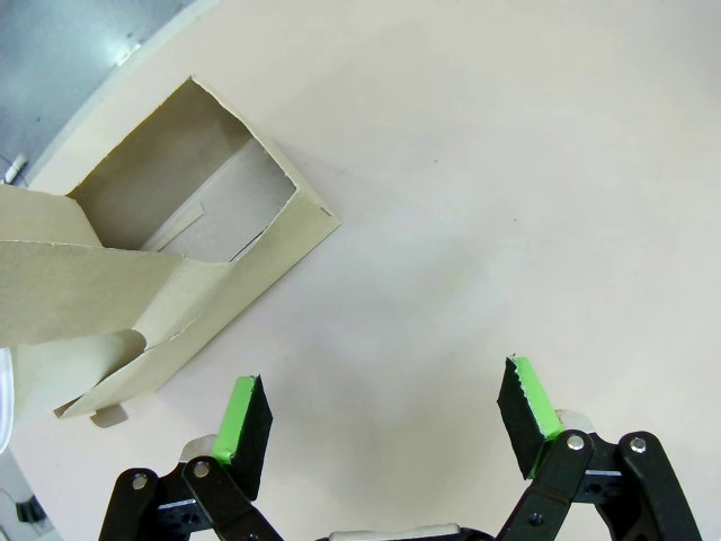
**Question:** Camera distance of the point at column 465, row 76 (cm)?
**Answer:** 23.7 cm.

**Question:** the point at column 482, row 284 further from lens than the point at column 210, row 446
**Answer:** Yep.

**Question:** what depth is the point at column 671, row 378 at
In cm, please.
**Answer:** 20.7 cm.

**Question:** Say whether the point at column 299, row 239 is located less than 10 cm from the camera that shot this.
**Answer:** Nope.

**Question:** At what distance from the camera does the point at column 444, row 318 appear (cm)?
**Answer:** 23.1 cm.

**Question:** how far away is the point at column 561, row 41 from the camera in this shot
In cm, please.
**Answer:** 22.9 cm.

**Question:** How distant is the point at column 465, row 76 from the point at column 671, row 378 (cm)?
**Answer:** 24.0 cm.

